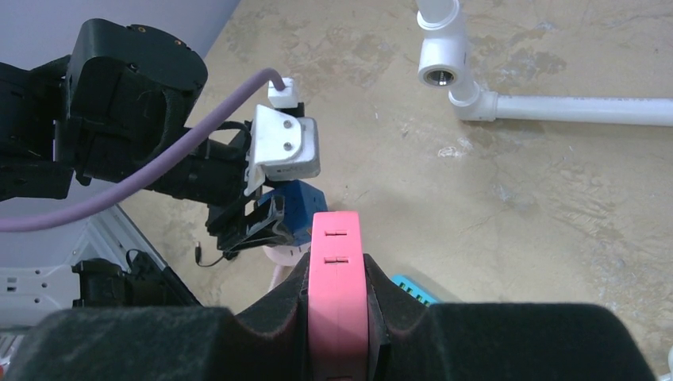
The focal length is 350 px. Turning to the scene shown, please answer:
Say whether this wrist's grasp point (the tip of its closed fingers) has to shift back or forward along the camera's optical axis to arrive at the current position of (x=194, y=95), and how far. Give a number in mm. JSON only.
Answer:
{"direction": "forward", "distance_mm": 72}

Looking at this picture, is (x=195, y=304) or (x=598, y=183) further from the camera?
(x=195, y=304)

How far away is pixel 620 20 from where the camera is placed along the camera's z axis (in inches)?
14.73

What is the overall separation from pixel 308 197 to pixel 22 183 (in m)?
0.24

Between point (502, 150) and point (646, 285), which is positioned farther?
point (502, 150)

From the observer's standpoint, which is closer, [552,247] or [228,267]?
[552,247]

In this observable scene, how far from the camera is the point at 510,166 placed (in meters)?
0.38

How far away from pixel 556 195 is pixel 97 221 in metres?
0.80

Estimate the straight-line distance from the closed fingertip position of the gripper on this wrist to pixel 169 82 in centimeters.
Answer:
15.1

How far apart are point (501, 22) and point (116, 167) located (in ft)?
1.50

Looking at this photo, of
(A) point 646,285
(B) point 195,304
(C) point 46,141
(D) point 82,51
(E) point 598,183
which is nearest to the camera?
(D) point 82,51

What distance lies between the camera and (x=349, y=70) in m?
0.52

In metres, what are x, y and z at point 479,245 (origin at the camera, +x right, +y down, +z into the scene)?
(0.150, 0.055, 0.378)

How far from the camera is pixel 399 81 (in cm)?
47.6

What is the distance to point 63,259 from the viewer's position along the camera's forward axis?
0.70 m

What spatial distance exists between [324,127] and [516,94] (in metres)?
0.26

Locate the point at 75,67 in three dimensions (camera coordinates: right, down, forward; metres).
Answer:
(-0.157, -0.076, 0.200)

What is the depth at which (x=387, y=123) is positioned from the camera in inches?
18.39

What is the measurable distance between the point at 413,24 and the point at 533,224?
1.052ft

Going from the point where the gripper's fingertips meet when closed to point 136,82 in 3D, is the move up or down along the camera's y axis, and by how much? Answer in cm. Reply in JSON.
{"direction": "up", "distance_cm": 9.3}

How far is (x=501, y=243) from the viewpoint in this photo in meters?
0.37

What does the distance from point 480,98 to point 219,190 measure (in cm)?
28.8

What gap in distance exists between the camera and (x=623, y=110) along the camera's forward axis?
32.9cm

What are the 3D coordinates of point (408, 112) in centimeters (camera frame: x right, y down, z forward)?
(8.7, -11.1, 45.8)

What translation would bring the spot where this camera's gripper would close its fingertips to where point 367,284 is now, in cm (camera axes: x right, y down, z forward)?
(0.9, 0.0, -4.7)

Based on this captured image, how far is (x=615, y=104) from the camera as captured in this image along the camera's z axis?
332 millimetres

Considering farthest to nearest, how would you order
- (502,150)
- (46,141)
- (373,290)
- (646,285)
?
(502,150), (646,285), (46,141), (373,290)
